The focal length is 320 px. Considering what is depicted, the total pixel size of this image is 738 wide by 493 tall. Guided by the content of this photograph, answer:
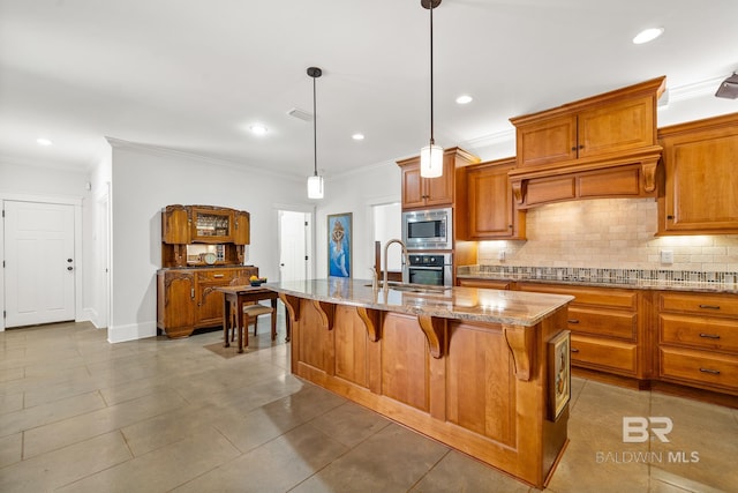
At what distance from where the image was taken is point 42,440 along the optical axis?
209 cm

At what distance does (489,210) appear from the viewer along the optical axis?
3.97m

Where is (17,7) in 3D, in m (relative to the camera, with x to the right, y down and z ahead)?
(-2.10, -1.43, 1.93)

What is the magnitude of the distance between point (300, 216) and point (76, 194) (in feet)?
12.5

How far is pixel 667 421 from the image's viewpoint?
224 centimetres

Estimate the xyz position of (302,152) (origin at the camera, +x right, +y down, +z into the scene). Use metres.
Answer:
(-1.00, -1.41, 4.86)

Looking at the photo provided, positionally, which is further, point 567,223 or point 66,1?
point 567,223

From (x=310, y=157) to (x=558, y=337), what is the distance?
430cm

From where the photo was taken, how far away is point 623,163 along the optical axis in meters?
2.85

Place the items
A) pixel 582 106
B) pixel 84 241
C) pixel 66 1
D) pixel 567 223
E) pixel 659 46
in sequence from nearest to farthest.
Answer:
pixel 66 1
pixel 659 46
pixel 582 106
pixel 567 223
pixel 84 241

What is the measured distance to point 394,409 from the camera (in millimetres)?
2256

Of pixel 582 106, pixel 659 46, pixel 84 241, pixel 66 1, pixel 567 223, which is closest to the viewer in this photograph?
pixel 66 1

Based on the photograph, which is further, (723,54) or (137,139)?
(137,139)

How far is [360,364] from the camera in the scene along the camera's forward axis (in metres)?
2.51

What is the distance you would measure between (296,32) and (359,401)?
269 centimetres

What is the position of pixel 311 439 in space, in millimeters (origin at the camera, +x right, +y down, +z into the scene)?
(-366, 1235, 2070)

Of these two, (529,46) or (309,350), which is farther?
(309,350)

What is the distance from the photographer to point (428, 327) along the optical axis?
74.6 inches

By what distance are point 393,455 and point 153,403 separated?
1.98 m

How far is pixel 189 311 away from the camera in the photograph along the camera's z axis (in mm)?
4488

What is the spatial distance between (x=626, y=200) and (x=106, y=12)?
4.47 metres

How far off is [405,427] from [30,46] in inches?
147

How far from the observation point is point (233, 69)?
2631 millimetres
